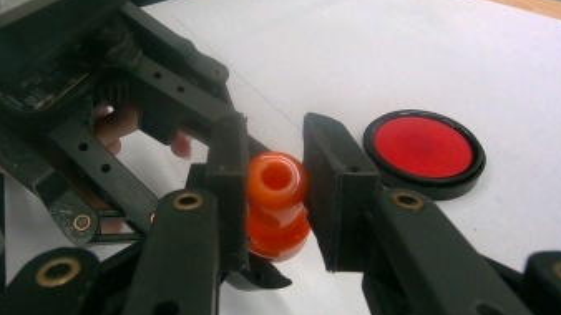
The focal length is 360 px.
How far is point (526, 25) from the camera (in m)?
0.348
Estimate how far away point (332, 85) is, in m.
0.304
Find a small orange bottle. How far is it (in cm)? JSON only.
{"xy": [276, 186], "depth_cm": 9.5}
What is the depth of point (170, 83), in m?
0.136
